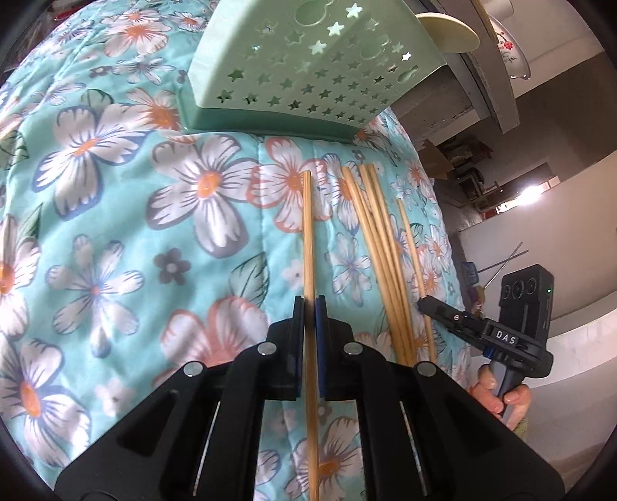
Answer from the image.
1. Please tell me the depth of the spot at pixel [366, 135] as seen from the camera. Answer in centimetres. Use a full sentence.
From the viewpoint of this photo, the spot at pixel [366, 135] is 26.5 centimetres away.
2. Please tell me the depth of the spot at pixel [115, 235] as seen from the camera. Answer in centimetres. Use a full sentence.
From the viewpoint of this photo, the spot at pixel [115, 235] is 8.4 centimetres away.
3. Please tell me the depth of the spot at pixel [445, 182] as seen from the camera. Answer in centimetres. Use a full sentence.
From the viewpoint of this photo, the spot at pixel [445, 182] is 282.3 centimetres away.
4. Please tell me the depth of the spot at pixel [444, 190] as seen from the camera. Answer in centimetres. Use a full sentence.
From the viewpoint of this photo, the spot at pixel [444, 190] is 263.0 centimetres away.
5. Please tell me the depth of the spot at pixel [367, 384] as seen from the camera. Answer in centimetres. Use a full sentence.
From the viewpoint of this photo, the spot at pixel [367, 384] is 6.1 centimetres away.
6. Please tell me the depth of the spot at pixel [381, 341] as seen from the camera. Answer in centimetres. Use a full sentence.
From the viewpoint of this photo, the spot at pixel [381, 341] is 16.9 centimetres away.
